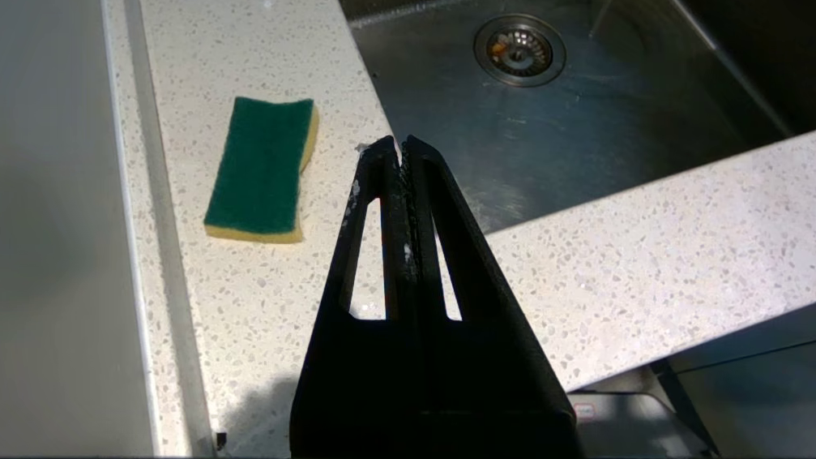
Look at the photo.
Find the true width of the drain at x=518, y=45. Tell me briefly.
Something like 117 millimeters.
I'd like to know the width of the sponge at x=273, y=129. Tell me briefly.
About 59 millimeters, judging by the image.
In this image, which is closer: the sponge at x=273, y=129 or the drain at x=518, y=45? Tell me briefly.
Going with the sponge.
